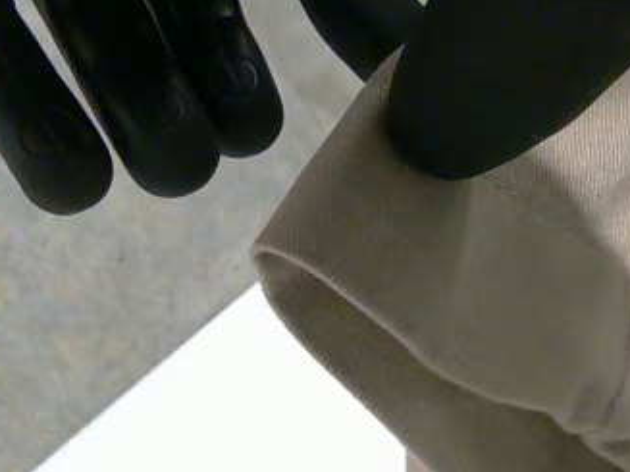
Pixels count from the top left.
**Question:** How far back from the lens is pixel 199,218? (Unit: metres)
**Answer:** 0.689 metres

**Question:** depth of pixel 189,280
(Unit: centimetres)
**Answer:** 69.7 centimetres

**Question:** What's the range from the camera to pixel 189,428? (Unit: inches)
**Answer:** 22.9 inches

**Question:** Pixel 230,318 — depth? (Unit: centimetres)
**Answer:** 69.4 centimetres

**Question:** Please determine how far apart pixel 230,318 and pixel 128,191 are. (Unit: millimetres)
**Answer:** 149 millimetres

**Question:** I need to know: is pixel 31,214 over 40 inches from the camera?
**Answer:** no

